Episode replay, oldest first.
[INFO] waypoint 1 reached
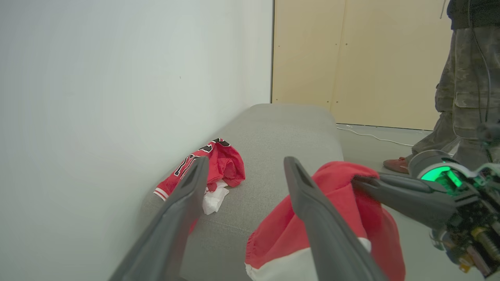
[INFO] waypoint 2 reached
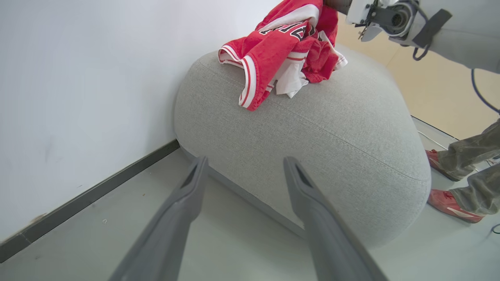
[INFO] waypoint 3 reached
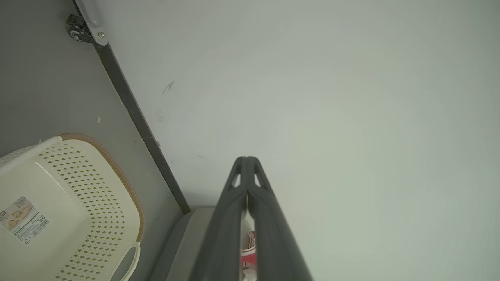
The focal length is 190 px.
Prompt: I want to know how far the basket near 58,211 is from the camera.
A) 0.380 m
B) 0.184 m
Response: A) 0.380 m

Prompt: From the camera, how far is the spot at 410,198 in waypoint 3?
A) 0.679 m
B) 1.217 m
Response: A) 0.679 m

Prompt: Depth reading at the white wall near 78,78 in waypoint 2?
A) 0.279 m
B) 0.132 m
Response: A) 0.279 m

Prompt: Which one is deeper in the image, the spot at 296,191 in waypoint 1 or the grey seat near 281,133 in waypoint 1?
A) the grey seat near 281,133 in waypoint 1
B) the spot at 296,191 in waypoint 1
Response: A) the grey seat near 281,133 in waypoint 1

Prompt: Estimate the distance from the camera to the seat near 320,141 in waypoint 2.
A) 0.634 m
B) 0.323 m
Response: B) 0.323 m

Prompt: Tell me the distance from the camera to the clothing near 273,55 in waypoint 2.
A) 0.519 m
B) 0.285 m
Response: B) 0.285 m

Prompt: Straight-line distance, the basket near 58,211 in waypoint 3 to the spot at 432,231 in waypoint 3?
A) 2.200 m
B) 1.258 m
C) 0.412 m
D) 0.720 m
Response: B) 1.258 m

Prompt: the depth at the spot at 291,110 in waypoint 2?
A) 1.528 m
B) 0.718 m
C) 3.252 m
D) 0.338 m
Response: D) 0.338 m

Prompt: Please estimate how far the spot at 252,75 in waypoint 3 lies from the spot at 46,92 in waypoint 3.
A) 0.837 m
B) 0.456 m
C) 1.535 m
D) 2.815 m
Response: B) 0.456 m

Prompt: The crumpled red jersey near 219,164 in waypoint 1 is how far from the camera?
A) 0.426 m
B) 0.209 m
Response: A) 0.426 m

